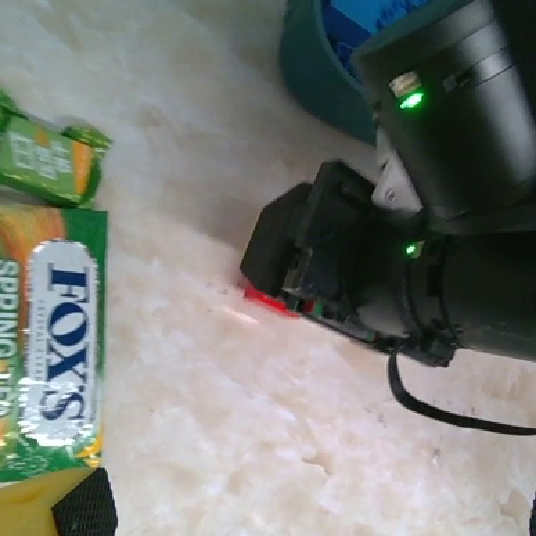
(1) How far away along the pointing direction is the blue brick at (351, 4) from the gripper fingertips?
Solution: about 351 mm
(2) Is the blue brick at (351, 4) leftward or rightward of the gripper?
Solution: right
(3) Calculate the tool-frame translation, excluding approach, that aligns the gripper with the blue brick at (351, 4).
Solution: right 18 mm, then up 91 mm
